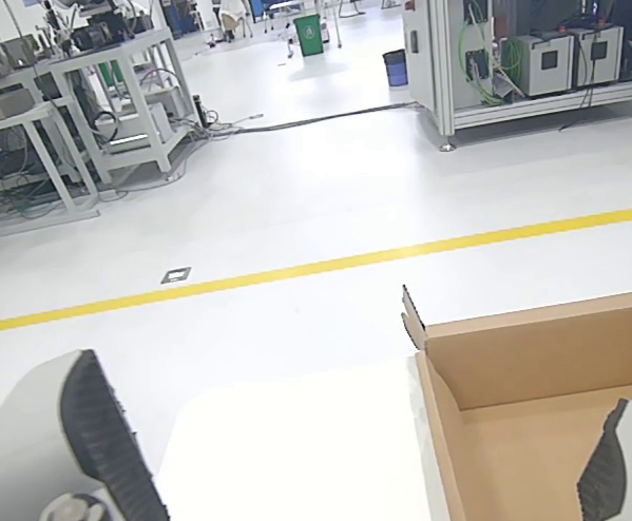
Report the depth value at the point at (522, 505).
1: 48 cm
2: 19 cm
3: 30 cm
4: 77 cm
3
When you look at this photo, can you tell me which of the two, the point at (226, 377) or the point at (10, 74), is positioned farther away from the camera that took it?
1: the point at (226, 377)
2: the point at (10, 74)
2
Say the depth of the point at (475, 190).
1: 141 cm
2: 250 cm
2
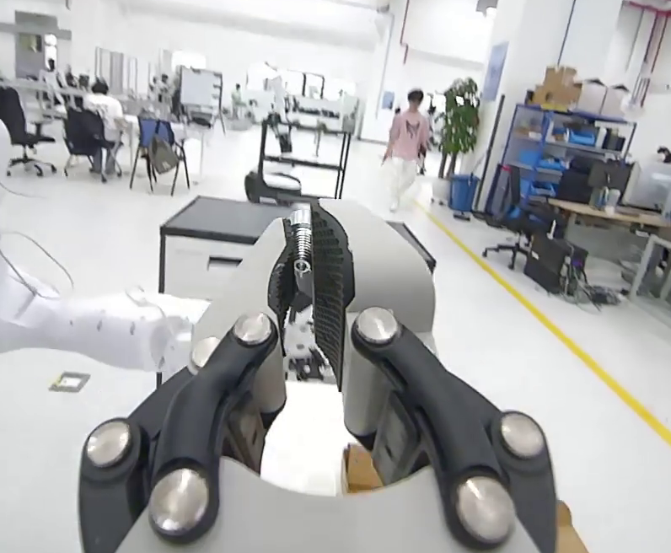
Report the depth value at the point at (580, 303).
1: 83 cm
2: 347 cm
3: 708 cm
4: 170 cm
2
When you look at this photo, can you tell me which of the two, the point at (169, 238) or the point at (664, 346), is positioned farther away from the camera that took it?
1: the point at (664, 346)
2: the point at (169, 238)
1
Say the depth of the point at (132, 301).
1: 61 cm
2: 89 cm
1
